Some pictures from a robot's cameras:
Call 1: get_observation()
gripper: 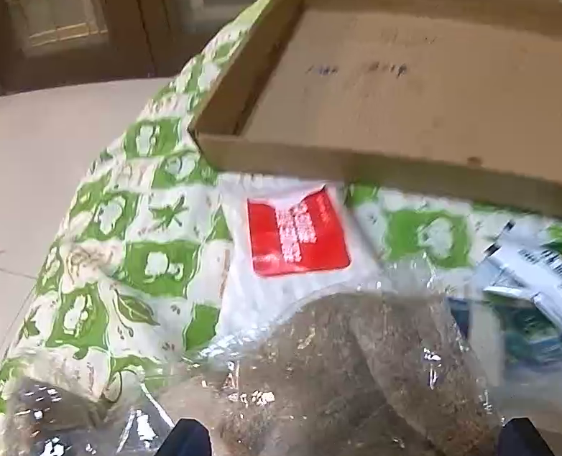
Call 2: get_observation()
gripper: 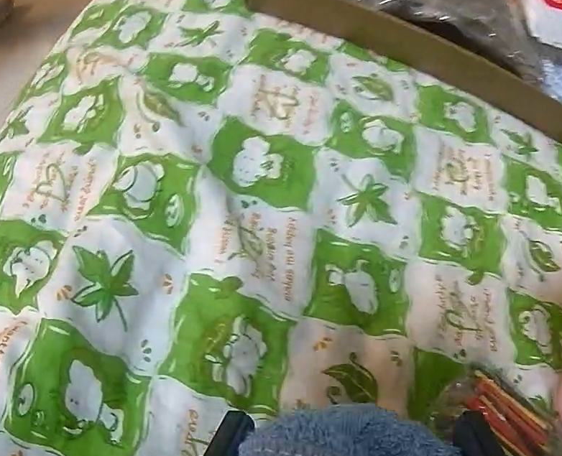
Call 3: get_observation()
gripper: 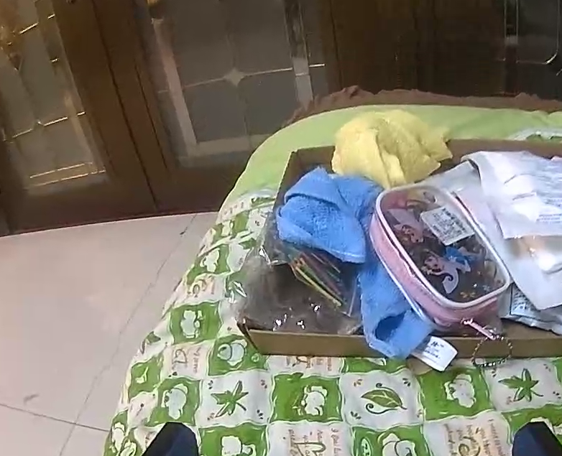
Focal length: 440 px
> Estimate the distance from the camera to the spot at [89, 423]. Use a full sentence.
The camera's distance to the spot at [89, 423] comes out to 82.3cm.
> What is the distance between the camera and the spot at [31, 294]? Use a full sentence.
The estimated depth of the spot at [31, 294] from the camera is 130.2cm.
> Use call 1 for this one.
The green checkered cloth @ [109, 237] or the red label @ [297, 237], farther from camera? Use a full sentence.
Between the green checkered cloth @ [109, 237] and the red label @ [297, 237], the one lying at greater depth is the green checkered cloth.
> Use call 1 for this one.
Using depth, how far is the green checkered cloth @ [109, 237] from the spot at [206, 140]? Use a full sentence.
Between the green checkered cloth @ [109, 237] and the spot at [206, 140], the distance is 7.7cm.
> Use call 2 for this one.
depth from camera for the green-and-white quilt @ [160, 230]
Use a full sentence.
Along the camera's viewing axis, the green-and-white quilt @ [160, 230] is 15.3cm out.
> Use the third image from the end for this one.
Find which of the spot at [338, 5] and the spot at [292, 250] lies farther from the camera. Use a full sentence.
Depth comparison of the spot at [338, 5] and the spot at [292, 250]: the farther is the spot at [338, 5].
